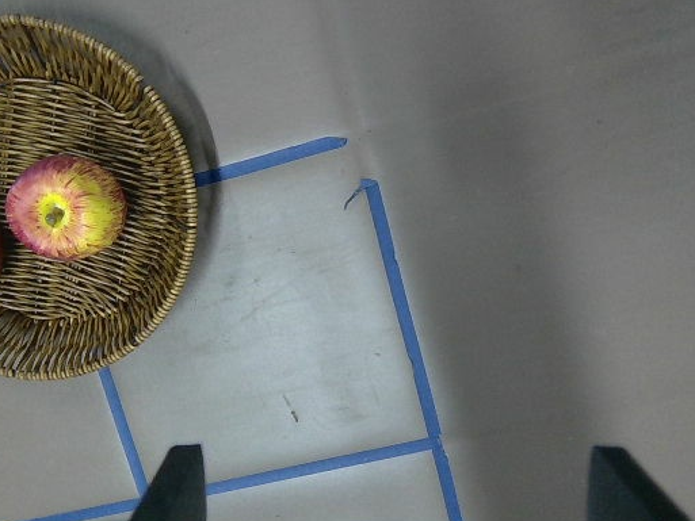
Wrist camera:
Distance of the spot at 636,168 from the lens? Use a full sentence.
From the lens, the spot at 636,168 is about 404 mm away.
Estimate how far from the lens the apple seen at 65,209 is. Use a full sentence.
The z-distance from the camera to the apple seen at 65,209 is 383 mm.
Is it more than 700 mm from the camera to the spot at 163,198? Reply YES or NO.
NO
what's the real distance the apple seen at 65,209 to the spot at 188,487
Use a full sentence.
The actual distance between the apple seen at 65,209 and the spot at 188,487 is close to 302 mm.
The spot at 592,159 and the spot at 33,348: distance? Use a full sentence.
The 3D distance between the spot at 592,159 and the spot at 33,348 comes to 396 mm.
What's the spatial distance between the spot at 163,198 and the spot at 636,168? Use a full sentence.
In the real scene, the spot at 163,198 and the spot at 636,168 are separated by 307 mm, point to point.
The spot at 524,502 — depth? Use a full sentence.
From the lens, the spot at 524,502 is about 455 mm away.
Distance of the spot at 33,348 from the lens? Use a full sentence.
The spot at 33,348 lies at roughly 435 mm from the camera.
